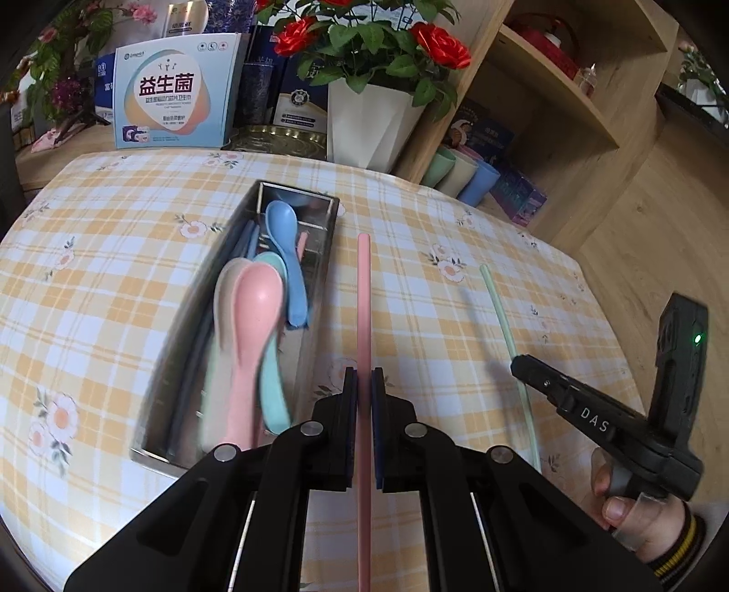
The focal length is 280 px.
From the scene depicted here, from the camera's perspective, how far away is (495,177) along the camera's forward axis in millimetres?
517

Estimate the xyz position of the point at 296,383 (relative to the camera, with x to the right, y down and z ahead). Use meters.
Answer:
(-0.047, 0.058, 0.191)

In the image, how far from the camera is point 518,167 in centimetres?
68.2

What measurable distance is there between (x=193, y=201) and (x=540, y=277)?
569 mm

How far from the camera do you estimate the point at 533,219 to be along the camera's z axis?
63.9 centimetres

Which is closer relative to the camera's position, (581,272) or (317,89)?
(317,89)

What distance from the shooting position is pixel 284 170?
1.238 ft

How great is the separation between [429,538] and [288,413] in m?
0.137

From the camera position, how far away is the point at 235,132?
46.1 centimetres

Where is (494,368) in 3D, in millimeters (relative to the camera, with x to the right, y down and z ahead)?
(139, 70, 269)

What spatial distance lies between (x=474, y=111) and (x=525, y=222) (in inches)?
12.77

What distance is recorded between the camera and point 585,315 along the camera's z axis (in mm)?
448

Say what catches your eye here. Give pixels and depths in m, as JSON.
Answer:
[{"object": "pink chopstick", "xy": [363, 292], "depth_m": 0.152}]

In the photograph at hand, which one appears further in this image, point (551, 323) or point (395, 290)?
point (551, 323)

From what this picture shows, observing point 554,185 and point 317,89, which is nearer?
point 317,89

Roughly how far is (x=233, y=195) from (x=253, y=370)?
24.5cm

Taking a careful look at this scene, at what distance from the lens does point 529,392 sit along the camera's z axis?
0.866ft

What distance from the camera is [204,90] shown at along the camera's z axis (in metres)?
0.327
